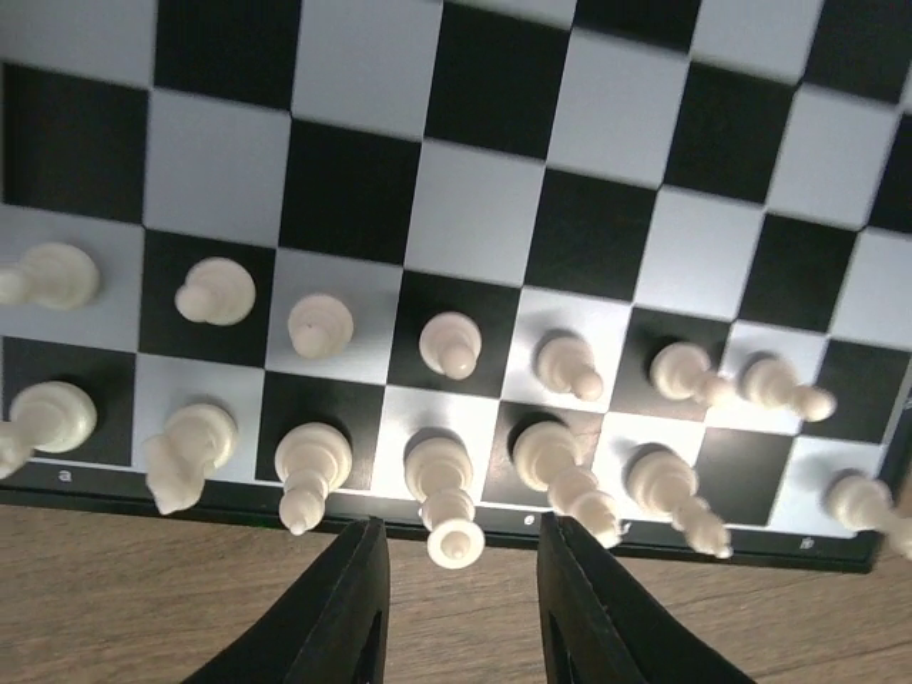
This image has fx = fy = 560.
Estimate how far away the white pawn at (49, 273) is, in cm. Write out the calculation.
True size ≈ 1.5 cm
Opposite edges: (49, 244), (49, 307)
Size in the image = 307 - 244 = 63 px
Depth = focal length × true size / size in the image = 560 × 1.5 / 63 = 13.3 cm
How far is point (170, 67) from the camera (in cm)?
12.6
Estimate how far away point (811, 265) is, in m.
0.157
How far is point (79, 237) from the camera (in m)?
0.131
